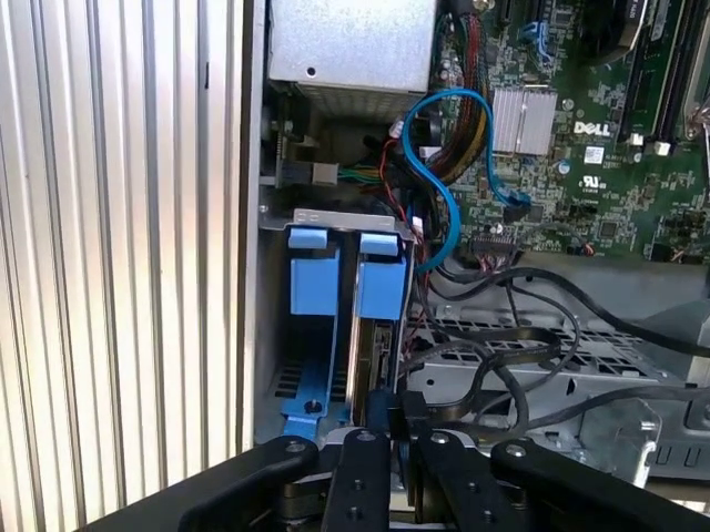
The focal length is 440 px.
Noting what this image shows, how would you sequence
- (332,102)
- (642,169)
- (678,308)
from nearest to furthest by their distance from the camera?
(332,102) → (678,308) → (642,169)

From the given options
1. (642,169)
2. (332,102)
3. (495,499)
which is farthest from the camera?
(642,169)

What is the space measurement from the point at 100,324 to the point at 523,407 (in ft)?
1.112

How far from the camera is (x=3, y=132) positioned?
33.3 cm

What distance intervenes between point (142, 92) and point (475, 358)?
0.308 m

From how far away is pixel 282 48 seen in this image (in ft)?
0.549

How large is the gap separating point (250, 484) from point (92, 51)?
351 millimetres

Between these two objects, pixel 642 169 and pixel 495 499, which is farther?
pixel 642 169

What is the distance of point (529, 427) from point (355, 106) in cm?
21.5

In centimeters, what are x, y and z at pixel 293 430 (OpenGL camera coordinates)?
(-3.2, -8.3, -22.7)

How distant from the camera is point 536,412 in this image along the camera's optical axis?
0.276 metres

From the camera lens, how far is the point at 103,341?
375mm

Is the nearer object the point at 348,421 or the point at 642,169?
the point at 348,421

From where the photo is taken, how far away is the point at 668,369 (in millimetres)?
283

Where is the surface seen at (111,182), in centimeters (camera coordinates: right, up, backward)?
(-19.2, 7.0, -34.2)

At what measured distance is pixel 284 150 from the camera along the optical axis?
206 mm

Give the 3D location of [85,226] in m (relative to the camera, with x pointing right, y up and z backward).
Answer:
(-0.218, 0.036, -0.350)

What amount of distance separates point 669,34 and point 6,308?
539 mm

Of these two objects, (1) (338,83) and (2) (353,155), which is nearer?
(1) (338,83)

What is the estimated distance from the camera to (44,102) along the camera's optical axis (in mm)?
327

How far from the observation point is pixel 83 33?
0.316m

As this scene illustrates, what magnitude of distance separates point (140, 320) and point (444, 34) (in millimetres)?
319

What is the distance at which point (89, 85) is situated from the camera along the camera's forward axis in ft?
1.065
